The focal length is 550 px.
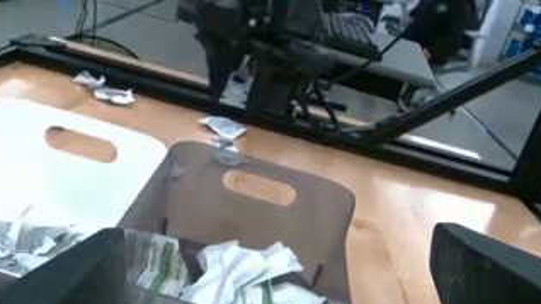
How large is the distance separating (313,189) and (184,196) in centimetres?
10.1

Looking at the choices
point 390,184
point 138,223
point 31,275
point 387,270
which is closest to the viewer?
point 31,275

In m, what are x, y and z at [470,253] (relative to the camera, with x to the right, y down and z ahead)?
(0.033, 0.017, 0.094)

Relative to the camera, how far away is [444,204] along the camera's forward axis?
70.3 centimetres

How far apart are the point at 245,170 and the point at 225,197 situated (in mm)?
27

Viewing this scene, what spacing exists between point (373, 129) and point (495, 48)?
4.102m

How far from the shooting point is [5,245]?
0.336 metres

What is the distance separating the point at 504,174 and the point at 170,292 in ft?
2.088

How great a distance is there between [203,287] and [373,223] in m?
0.280

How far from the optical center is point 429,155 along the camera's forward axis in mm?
832

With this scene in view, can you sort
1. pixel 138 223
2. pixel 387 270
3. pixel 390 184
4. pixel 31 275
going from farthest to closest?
1. pixel 390 184
2. pixel 387 270
3. pixel 138 223
4. pixel 31 275

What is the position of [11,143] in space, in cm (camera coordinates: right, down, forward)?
(-19.5, -0.6, 39.9)

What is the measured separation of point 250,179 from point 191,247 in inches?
2.79

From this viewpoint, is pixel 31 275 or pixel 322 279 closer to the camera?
pixel 31 275

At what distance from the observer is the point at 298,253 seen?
433 millimetres

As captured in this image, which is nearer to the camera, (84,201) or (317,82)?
(84,201)

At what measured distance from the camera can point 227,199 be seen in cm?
43.4

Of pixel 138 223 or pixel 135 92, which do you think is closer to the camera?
pixel 138 223

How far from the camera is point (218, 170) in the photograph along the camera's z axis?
42.8 centimetres

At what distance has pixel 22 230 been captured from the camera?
0.354 metres

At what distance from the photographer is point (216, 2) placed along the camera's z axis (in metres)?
0.552

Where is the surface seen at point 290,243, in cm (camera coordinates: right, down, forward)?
(1.4, 7.2, 43.5)

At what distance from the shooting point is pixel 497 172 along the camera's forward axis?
83.9 centimetres
